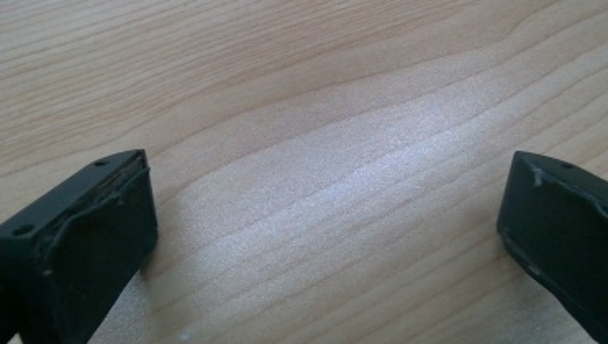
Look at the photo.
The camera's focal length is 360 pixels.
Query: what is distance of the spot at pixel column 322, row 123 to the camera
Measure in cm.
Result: 13.7 centimetres
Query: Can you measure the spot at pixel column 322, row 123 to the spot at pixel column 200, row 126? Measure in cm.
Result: 4.7 centimetres
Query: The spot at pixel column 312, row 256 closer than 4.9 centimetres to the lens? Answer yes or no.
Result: No
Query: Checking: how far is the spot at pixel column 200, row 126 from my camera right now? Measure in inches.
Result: 5.4 inches
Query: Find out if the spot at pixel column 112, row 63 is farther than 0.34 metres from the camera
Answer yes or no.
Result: No
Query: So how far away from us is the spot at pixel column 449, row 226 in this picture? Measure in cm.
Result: 12.4 centimetres
